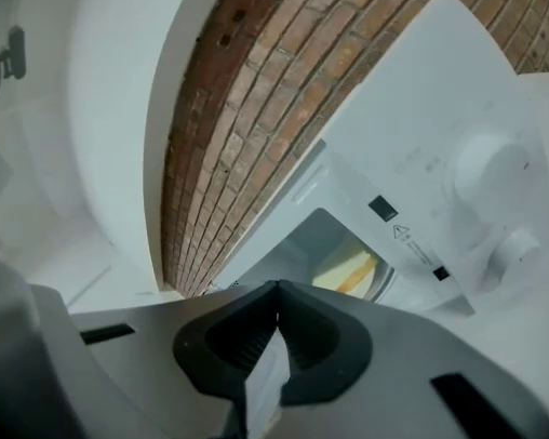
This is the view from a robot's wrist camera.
From this vantage point, how far off is point (241, 64)? Use cm.

The depth is 30.6 centimeters.

Let me know the depth of point (160, 196). Use cm.

Looks like 68.8 centimeters.

Measure the straight-line distance from point (241, 64) to point (177, 120). Use cm.

Close to 31.0 centimeters.

